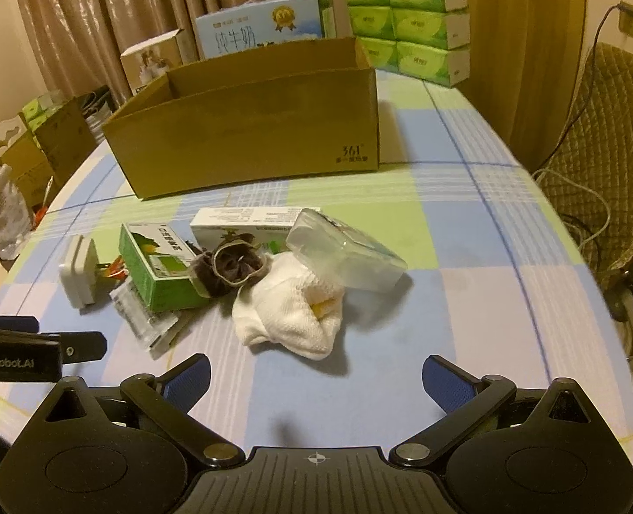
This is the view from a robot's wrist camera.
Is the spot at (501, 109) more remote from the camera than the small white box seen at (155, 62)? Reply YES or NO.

YES.

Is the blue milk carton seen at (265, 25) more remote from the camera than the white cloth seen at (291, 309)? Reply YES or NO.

YES.

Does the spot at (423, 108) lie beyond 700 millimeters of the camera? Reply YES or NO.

NO.

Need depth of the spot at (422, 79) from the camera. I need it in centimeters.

59.5 centimeters.

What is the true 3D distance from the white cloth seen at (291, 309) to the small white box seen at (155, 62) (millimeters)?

655 millimeters.

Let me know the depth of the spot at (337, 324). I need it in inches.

8.9 inches.

